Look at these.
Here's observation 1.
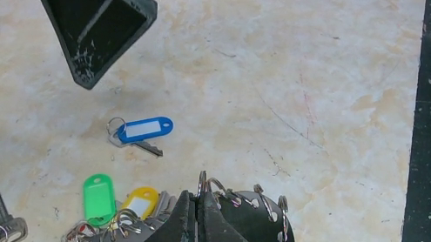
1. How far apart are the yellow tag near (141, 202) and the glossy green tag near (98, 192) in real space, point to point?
~3.5 cm
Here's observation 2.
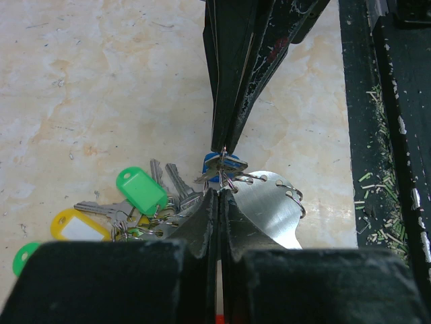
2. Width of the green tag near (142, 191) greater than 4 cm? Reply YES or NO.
NO
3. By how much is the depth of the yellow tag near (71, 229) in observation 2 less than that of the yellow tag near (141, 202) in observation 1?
7.0 cm
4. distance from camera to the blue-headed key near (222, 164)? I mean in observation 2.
~14.9 cm
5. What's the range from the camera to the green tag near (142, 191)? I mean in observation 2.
~18.7 cm
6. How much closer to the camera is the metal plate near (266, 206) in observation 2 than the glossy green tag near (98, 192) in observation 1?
10.5 cm
